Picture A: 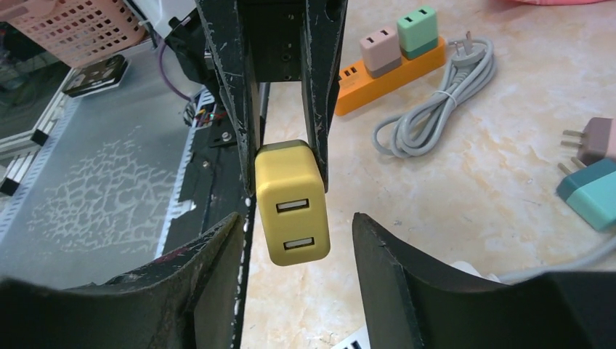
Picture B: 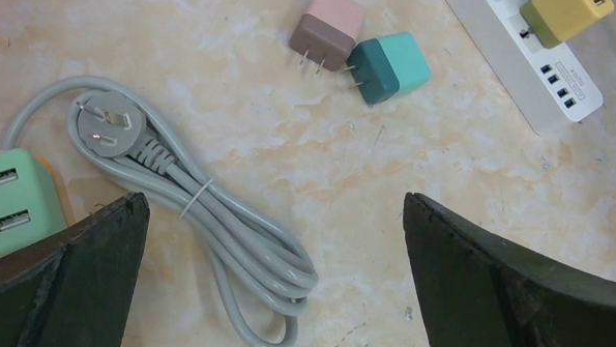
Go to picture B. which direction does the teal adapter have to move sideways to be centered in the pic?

Right

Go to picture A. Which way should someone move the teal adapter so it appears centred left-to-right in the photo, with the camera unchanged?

Left

